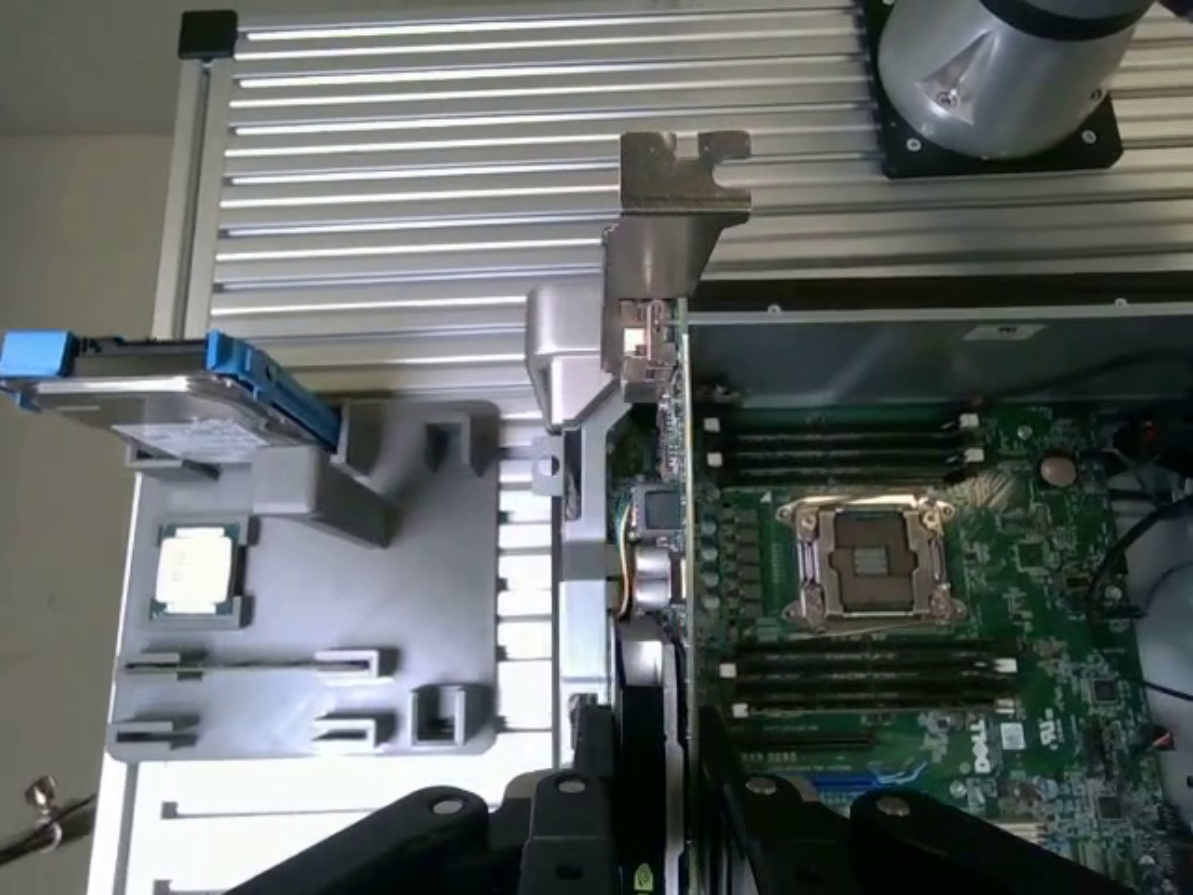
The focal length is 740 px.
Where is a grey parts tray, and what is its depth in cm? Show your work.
Pixel: (345, 644)
Opposite edges: (128, 584), (495, 574)
Span in pixels = sqrt((495 - 128)^2 + (584 - 574)^2) = 367 px
Real span: about 21.6 cm
Distance from the camera = focal length * real span / span in pixels = 740 * 21.6 / 367 = 43.6 cm
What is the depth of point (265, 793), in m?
0.412
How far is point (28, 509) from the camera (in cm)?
131.5
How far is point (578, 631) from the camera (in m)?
0.262
